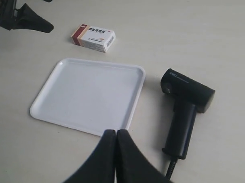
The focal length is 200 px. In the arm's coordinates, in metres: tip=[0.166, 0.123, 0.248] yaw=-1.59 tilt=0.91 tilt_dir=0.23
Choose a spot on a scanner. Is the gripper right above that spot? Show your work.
Scanner: at (186, 109)
Where the gripper would land: (159, 182)
Error right in the image ≈ 0.063 m
Error up in the image ≈ 0.118 m
Image right, in the arm's axes = (cos(yaw), sin(yaw)) = (cos(-1.59), sin(-1.59)) = (-0.019, -1.000)
Image up, in the arm's axes = (-sin(yaw), cos(yaw)) = (1.000, -0.019)
Move = error right · image right + error up · image up = 0.063 · (-0.019, -1.000) + 0.118 · (1.000, -0.019) = (0.117, -0.065) m
Goal = tip + move = (0.166, 0.123) + (0.117, -0.065) = (0.283, 0.058) m
Length of the move = √(0.117² + (-0.065)²) = 0.134 m
Lined up (within 0.02 m)? 0.134 ≥ 0.02, so no
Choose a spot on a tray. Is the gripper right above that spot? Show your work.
Tray: at (88, 94)
Where the gripper would land: (159, 182)
Error right in the image ≈ -0.155 m
Error up in the image ≈ 0.198 m
Image right, in the arm's axes = (cos(yaw), sin(yaw)) = (cos(-1.59), sin(-1.59)) = (-0.019, -1.000)
Image up, in the arm's axes = (-sin(yaw), cos(yaw)) = (1.000, -0.019)
Move = error right · image right + error up · image up = -0.155 · (-0.019, -1.000) + 0.198 · (1.000, -0.019) = (0.201, 0.151) m
Goal = tip + move = (0.166, 0.123) + (0.201, 0.151) = (0.367, 0.274) m
Length of the move = √(0.201² + 0.151²) = 0.251 m
Lined up (within 0.02 m)? 0.251 ≥ 0.02, so no
